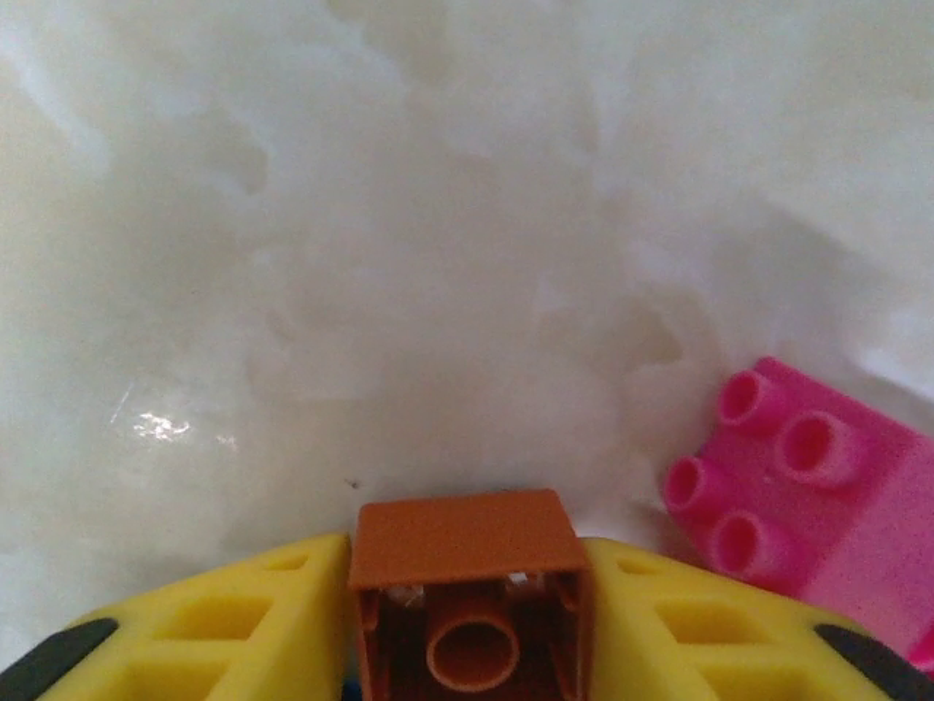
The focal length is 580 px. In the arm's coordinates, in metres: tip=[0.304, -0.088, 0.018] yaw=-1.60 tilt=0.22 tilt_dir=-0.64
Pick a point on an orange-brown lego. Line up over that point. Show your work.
Orange-brown lego: at (472, 584)
Going straight down, the gripper lands at: (462, 564)
Gap right in the picture ≈ 0.001 m
Gap up in the picture ≈ 0.003 m
Picture right, in the arm's axes = (cos(yaw), sin(yaw)) = (cos(-1.60), sin(-1.60)) = (-0.029, -1.000)
Picture up, in the arm's axes = (-sin(yaw), cos(yaw)) = (1.000, -0.029)
Move = gap right · picture right + gap up · picture up = 0.001 · (-0.029, -1.000) + 0.003 · (1.000, -0.029) = (0.003, -0.001) m
New position = tip + move = (0.304, -0.088) + (0.003, -0.001) = (0.307, -0.089) m
Distance to move = √(0.003² + (-0.001)²) = 0.003 m
Already lined up (within 0.02 m)? 0.003 < 0.02, so yes
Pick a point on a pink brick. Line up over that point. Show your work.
Pink brick: at (806, 497)
Going straight down, the gripper lands at: (462, 564)
Gap right in the picture ≈ 0.043 m
Gap up in the picture ≈ 0.021 m
Picture right, in the arm's axes = (cos(yaw), sin(yaw)) = (cos(-1.60), sin(-1.60)) = (-0.029, -1.000)
Picture up, in the arm's axes = (-sin(yaw), cos(yaw)) = (1.000, -0.029)
Move = gap right · picture right + gap up · picture up = 0.043 · (-0.029, -1.000) + 0.021 · (1.000, -0.029) = (0.020, -0.044) m
New position = tip + move = (0.304, -0.088) + (0.020, -0.044) = (0.324, -0.132) m
Distance to move = √(0.020² + (-0.044)²) = 0.048 m
Already lined up (within 0.02 m)? 0.048 ≥ 0.02, so no
